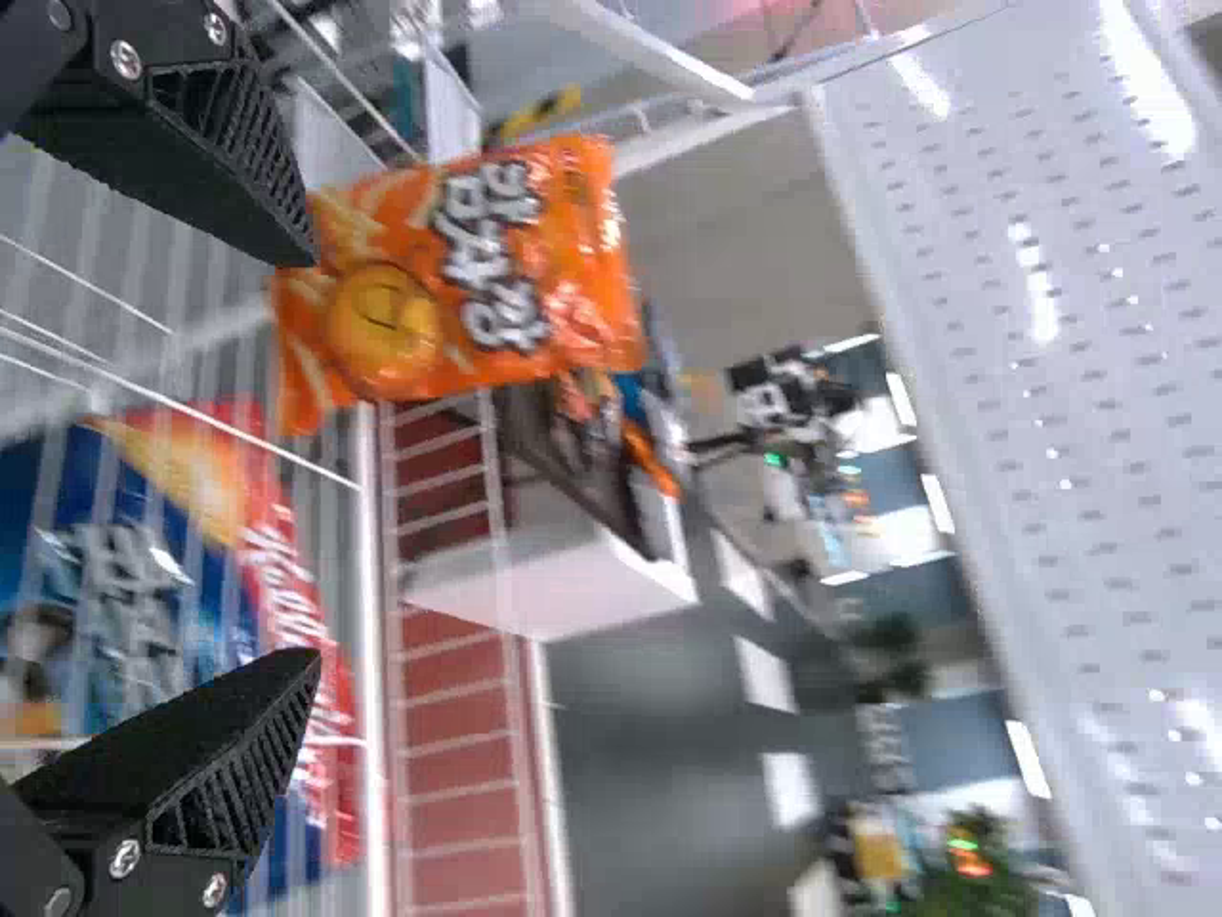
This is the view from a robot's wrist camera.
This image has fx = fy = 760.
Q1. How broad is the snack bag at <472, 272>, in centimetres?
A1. Around 13.8 centimetres, I'd say.

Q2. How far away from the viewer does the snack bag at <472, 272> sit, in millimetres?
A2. 442 millimetres from the camera.

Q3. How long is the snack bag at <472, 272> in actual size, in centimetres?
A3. I'd guess 21.3 centimetres.

